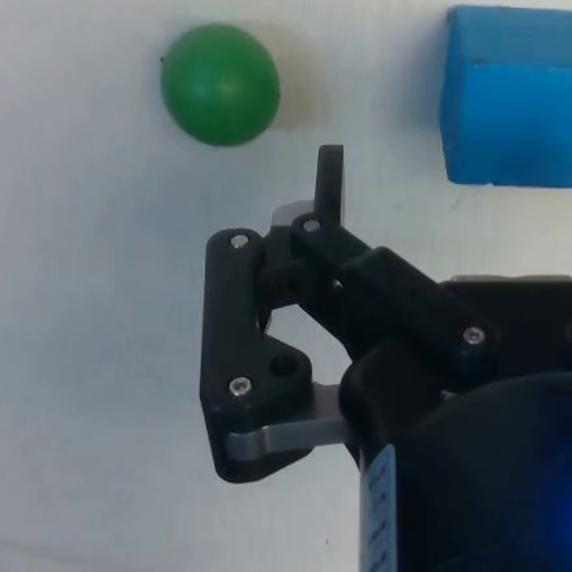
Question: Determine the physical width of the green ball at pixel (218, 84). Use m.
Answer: It measures about 0.042 m.

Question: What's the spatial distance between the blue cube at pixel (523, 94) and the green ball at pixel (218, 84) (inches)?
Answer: Roughly 4.2 in.

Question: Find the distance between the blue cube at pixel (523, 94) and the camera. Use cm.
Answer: Its depth is about 27.0 cm.

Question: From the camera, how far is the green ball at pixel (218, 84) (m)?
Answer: I'd say 0.280 m.

